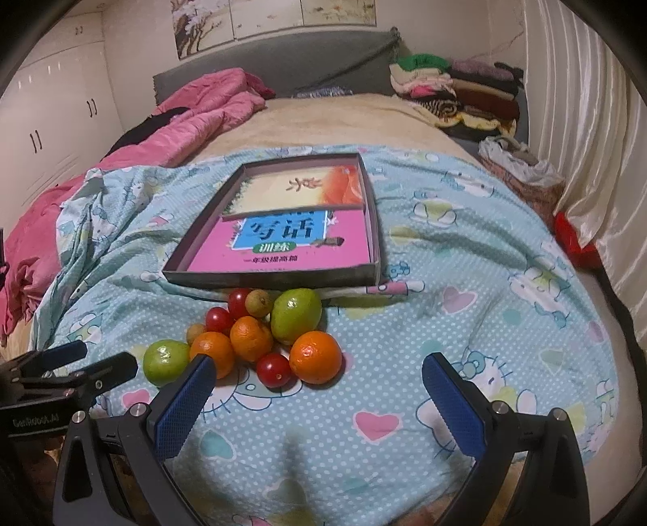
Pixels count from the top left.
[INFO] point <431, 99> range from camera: 108.5 cm
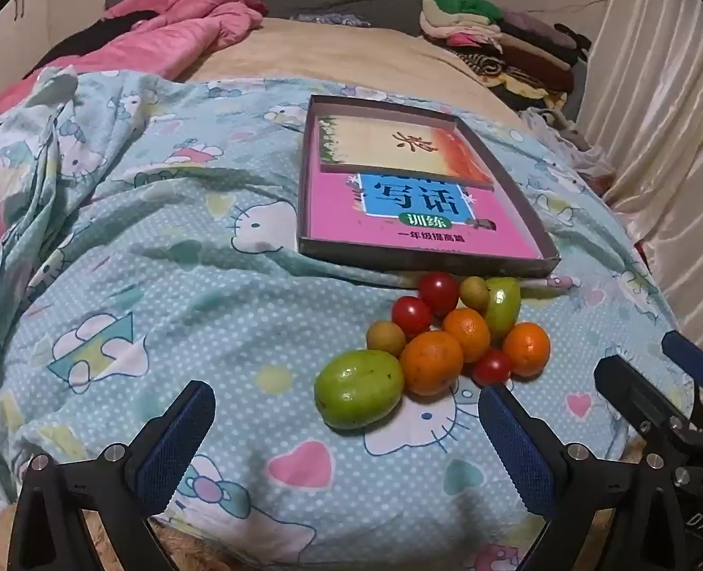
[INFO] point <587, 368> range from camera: 21.0 cm
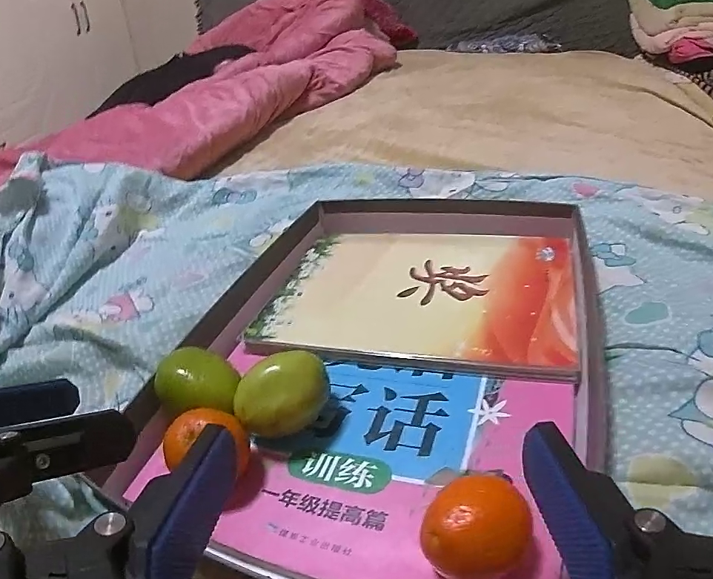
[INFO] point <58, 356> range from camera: 29.7 cm
